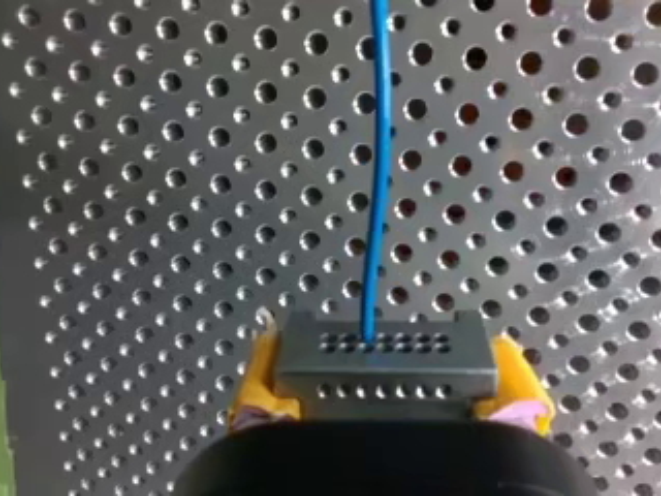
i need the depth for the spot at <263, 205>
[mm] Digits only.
270
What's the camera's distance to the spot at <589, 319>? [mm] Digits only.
255
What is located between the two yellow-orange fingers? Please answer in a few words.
A grey block with holes
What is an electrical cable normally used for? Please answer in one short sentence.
An electrical cable is normally used to carry power or signals.
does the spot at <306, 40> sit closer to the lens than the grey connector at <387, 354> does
No.
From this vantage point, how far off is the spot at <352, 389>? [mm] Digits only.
113
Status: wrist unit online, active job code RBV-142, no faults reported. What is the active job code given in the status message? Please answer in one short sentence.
The active job code is RBV-142.
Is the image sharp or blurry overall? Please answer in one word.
Blurry
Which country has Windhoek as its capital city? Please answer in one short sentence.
Windhoek is the capital city of Namibia.
